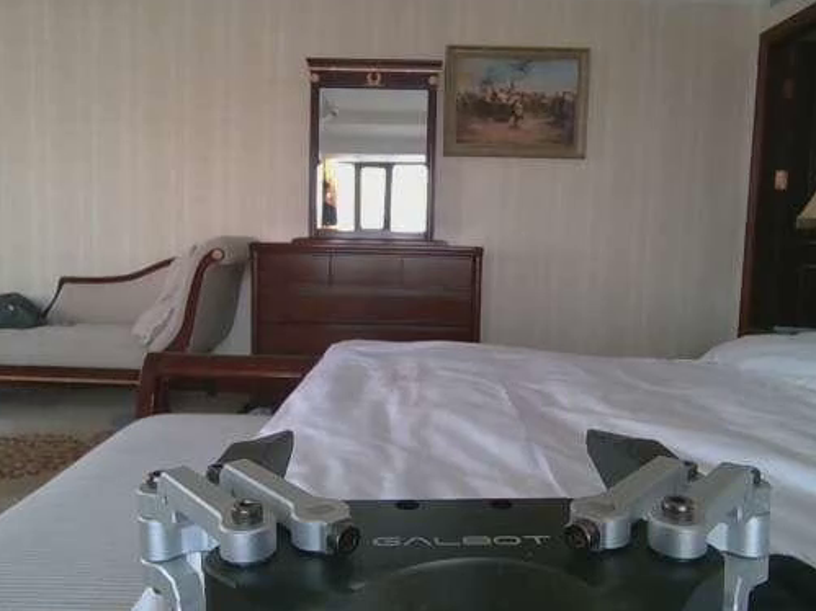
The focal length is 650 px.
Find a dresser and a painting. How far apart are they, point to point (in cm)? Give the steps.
Dresser: pixel (322, 294), depth ≈ 321.9 cm
Painting: pixel (514, 100), depth ≈ 359.9 cm
Offset in the image plane ≈ 149.3 cm
Depth offset = 359.9 - 321.9 = 38.0 cm
Straight-line distance = √(offset in the image plane² + depth offset²) = √(149.3² + 38.0²) = 154.1 cm
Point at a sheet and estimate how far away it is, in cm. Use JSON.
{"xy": [424, 419], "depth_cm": 105.9}
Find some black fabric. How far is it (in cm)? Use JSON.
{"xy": [5, 311], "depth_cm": 336.7}
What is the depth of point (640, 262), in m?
3.69
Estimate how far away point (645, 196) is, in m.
3.66
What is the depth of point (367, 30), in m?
3.57
